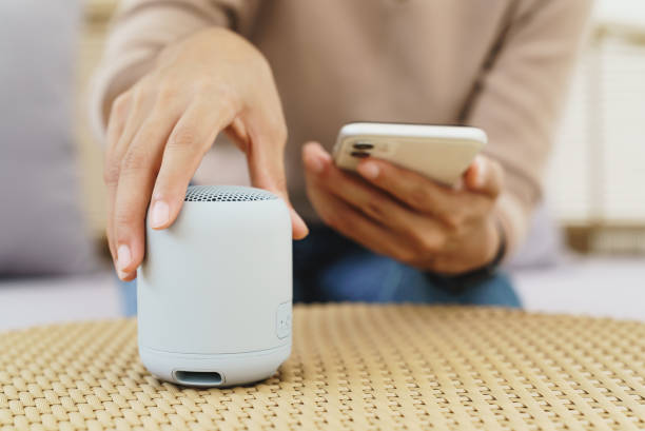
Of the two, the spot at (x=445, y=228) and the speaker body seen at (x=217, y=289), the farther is the spot at (x=445, y=228).
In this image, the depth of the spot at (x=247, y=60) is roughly 54.3 cm.
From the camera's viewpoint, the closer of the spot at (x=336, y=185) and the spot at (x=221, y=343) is the spot at (x=221, y=343).
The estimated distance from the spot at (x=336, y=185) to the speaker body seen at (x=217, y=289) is 18.2 cm.
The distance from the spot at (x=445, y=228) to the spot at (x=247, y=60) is 19.3 cm.
